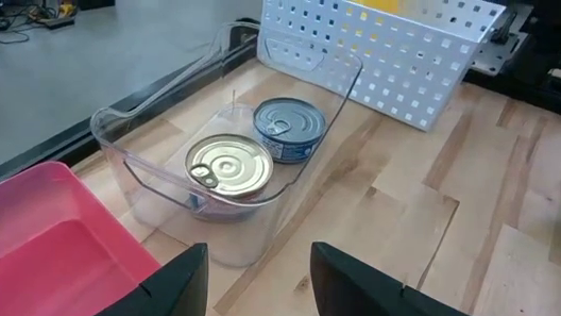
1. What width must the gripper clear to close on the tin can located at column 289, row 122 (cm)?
8.0 cm
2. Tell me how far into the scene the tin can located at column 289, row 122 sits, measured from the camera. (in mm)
399 mm
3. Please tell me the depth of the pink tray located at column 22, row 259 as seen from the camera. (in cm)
30.8 cm
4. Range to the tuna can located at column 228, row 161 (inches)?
13.4 in
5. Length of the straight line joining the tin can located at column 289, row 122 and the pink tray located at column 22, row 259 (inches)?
12.0 in
